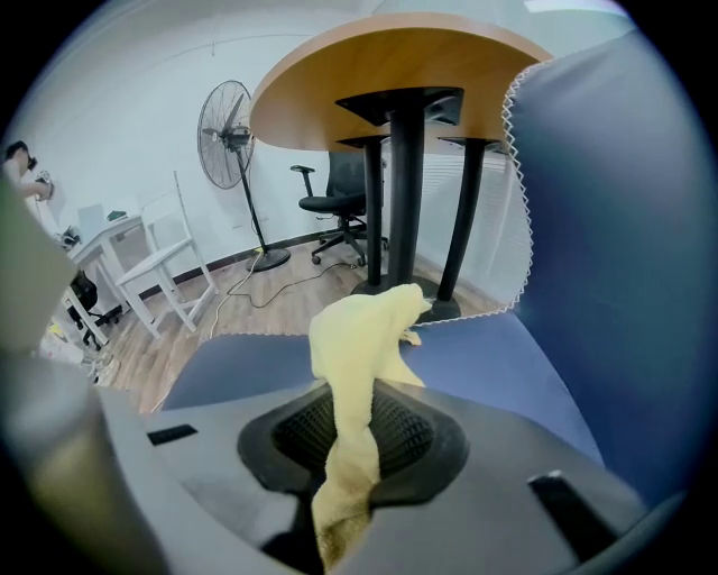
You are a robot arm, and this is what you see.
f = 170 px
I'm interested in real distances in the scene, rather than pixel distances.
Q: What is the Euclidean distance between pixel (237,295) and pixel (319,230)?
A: 0.991 m.
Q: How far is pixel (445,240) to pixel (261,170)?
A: 1.519 m.
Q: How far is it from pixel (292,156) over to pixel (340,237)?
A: 0.834 m.
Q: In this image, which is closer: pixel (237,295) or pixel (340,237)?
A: Pixel (237,295).
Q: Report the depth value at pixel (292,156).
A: 1.123 m.
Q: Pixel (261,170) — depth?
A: 1.085 m.
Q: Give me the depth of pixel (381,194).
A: 0.677 m.
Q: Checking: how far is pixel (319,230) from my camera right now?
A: 1.599 m.
